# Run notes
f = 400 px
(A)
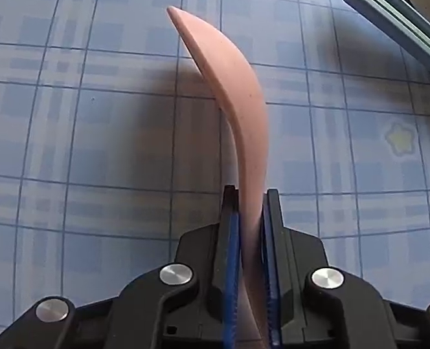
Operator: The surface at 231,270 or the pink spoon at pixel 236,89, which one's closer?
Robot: surface at 231,270
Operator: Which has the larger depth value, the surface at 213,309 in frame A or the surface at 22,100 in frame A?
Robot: surface at 22,100 in frame A
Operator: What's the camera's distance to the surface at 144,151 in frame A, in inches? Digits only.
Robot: 5.2
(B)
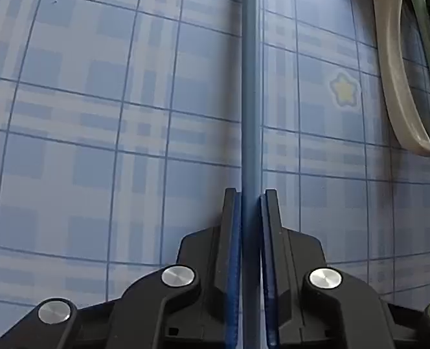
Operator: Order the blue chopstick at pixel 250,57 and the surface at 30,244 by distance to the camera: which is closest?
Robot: surface at 30,244
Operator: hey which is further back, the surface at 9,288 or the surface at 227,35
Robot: surface at 227,35
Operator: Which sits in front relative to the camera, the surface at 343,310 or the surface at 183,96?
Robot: surface at 343,310
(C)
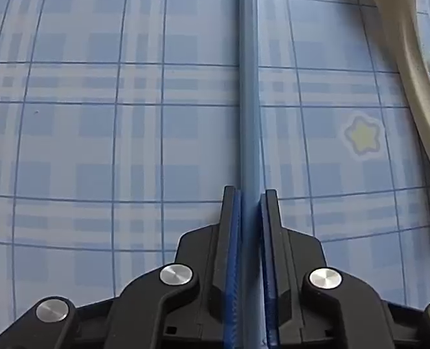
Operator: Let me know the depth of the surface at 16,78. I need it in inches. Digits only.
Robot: 5.2
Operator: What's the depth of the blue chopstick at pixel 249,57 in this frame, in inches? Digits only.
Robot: 5.7
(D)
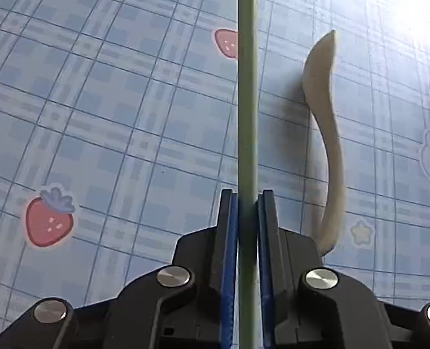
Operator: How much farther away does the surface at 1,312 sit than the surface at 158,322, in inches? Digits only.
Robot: 3.4
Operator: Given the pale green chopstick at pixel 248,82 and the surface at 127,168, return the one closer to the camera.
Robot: pale green chopstick at pixel 248,82
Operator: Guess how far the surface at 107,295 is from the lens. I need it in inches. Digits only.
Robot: 7.1
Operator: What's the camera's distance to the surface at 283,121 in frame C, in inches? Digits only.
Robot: 5.6
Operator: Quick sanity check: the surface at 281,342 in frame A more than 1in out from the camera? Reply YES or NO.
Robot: YES
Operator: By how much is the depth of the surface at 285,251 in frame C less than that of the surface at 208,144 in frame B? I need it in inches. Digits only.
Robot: 1.5
